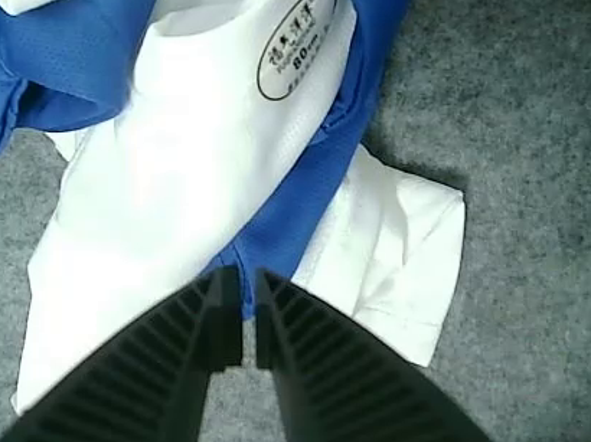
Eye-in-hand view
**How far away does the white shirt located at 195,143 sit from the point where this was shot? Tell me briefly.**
Maybe 17.0 cm.

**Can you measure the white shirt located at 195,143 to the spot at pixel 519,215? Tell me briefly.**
Looks like 12.9 cm.

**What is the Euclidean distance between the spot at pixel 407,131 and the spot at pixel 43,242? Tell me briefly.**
Estimated: 13.0 cm.

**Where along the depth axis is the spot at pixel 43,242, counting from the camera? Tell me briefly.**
20.7 cm, roughly.

